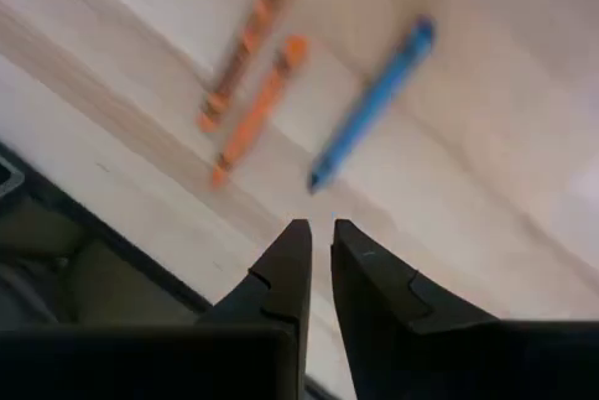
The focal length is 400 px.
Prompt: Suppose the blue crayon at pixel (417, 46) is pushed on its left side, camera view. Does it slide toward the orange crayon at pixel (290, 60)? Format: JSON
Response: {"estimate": "no"}

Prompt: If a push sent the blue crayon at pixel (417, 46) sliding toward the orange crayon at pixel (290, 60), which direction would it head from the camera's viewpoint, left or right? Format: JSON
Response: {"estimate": "left"}

